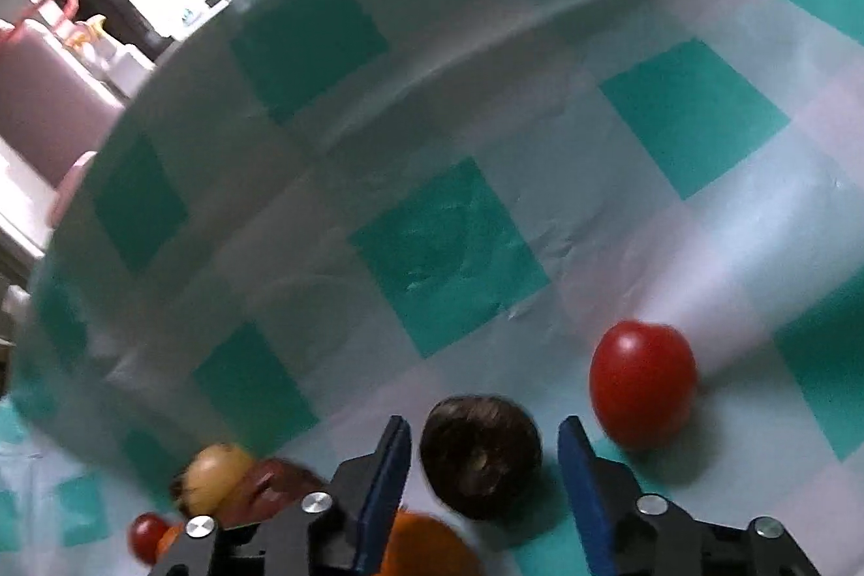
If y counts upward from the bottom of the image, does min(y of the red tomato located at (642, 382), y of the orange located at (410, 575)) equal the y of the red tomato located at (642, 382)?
no
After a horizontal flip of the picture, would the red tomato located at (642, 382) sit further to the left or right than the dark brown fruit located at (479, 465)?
left
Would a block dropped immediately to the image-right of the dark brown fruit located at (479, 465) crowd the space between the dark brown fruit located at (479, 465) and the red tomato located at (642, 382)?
yes
